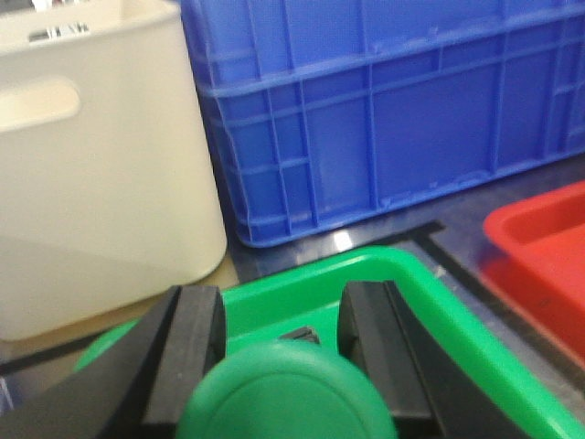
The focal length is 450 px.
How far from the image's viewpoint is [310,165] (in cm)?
41.7

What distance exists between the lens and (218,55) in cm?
35.3

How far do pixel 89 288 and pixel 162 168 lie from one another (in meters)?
0.122

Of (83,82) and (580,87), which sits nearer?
(83,82)

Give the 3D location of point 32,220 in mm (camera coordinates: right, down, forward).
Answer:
(-182, 15, 333)

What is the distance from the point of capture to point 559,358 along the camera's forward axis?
0.962ft

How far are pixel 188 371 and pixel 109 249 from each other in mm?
305

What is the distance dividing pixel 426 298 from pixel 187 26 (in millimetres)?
276

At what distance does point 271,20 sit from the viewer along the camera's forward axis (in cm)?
35.4

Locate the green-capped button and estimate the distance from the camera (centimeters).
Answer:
(284, 396), 7.7 centimeters

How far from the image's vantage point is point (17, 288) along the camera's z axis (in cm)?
35.7

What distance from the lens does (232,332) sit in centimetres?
35.2

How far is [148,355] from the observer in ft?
0.274

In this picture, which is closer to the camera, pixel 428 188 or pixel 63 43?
pixel 63 43

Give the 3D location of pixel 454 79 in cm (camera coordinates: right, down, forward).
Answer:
(16.0, -11.3, 42.2)

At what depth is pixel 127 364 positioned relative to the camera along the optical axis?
0.263ft

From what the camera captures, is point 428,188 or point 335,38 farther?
point 428,188

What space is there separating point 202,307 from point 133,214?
27.0 centimetres
